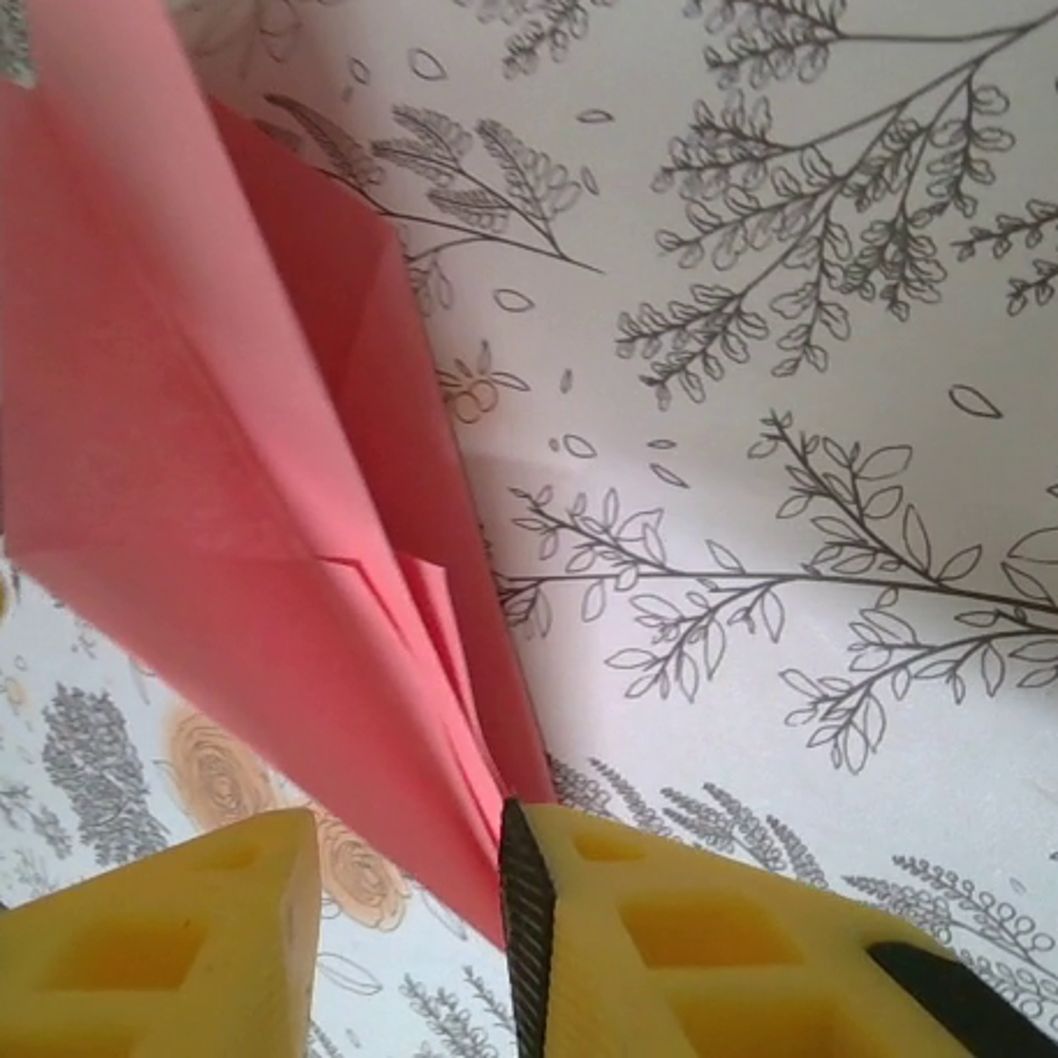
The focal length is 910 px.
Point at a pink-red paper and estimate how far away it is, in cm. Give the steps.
Location: (170, 373)
Edge pixels: (4, 519), (438, 395)
Apparent size = √((438 - 4)² + (519 - 395)²) = 451 px
Real size ≈ 7.0 cm
Depth = focal length × real size / apparent size = 910 × 7.0 / 451 = 14.1 cm
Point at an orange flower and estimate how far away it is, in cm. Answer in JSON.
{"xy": [225, 785], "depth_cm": 21.5}
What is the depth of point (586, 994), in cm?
6.0
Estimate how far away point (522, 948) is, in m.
0.084
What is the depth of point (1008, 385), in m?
0.098
